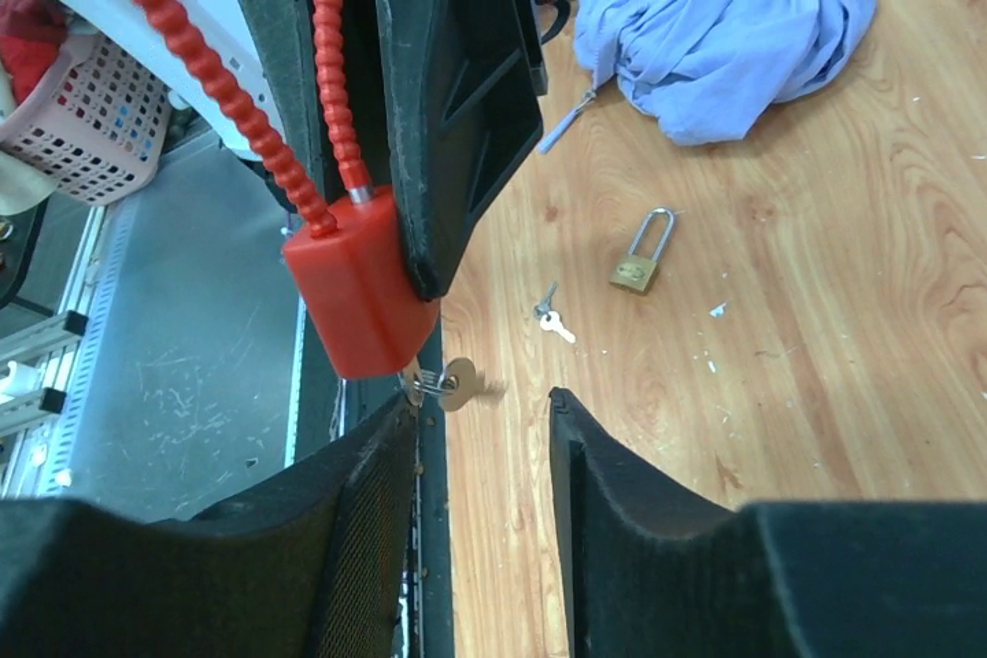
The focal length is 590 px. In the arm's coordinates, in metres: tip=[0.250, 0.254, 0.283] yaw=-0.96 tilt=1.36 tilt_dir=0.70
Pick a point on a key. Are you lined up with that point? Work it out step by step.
Key: at (550, 322)
Going straight down, the gripper lands at: (486, 402)
Offset right in the image ≈ -0.076 m (measured in the arm's xy plane; from this camera angle, the point appears right of the landing spot)
Offset up in the image ≈ 0.168 m
Image right, in the arm's axes = (cos(yaw), sin(yaw)) = (cos(-0.96), sin(-0.96)) = (0.574, -0.819)
Image up, in the arm's axes = (-sin(yaw), cos(yaw)) = (0.819, 0.574)
Move = offset right · image right + offset up · image up = -0.076 · (0.574, -0.819) + 0.168 · (0.819, 0.574) = (0.094, 0.159) m
New position = tip + move = (0.250, 0.254) + (0.094, 0.159) = (0.344, 0.413) m
Length of the move = √(0.094² + 0.159²) = 0.185 m
Lined up (within 0.02 m)? 0.185 ≥ 0.02, so no
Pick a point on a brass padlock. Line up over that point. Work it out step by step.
Brass padlock: at (634, 273)
Going straight down, the gripper lands at: (486, 402)
Offset right in the image ≈ -0.004 m
Offset up in the image ≈ 0.190 m
Image right, in the arm's axes = (cos(yaw), sin(yaw)) = (cos(-0.96), sin(-0.96)) = (0.574, -0.819)
Image up, in the arm's axes = (-sin(yaw), cos(yaw)) = (0.819, 0.574)
Move = offset right · image right + offset up · image up = -0.004 · (0.574, -0.819) + 0.190 · (0.819, 0.574) = (0.153, 0.112) m
New position = tip + move = (0.250, 0.254) + (0.153, 0.112) = (0.403, 0.366) m
Length of the move = √(0.153² + 0.112²) = 0.190 m
Lined up to begin with (within 0.02 m)? 0.190 ≥ 0.02, so no
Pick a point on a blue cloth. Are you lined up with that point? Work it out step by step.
Blue cloth: at (706, 58)
Going straight down, the gripper lands at: (486, 402)
Offset right in the image ≈ 0.077 m
Offset up in the image ≈ 0.331 m
Image right, in the arm's axes = (cos(yaw), sin(yaw)) = (cos(-0.96), sin(-0.96)) = (0.574, -0.819)
Image up, in the arm's axes = (-sin(yaw), cos(yaw)) = (0.819, 0.574)
Move = offset right · image right + offset up · image up = 0.077 · (0.574, -0.819) + 0.331 · (0.819, 0.574) = (0.315, 0.127) m
New position = tip + move = (0.250, 0.254) + (0.315, 0.127) = (0.565, 0.381) m
Length of the move = √(0.315² + 0.127²) = 0.340 m
Lined up (within 0.02 m)? 0.340 ≥ 0.02, so no
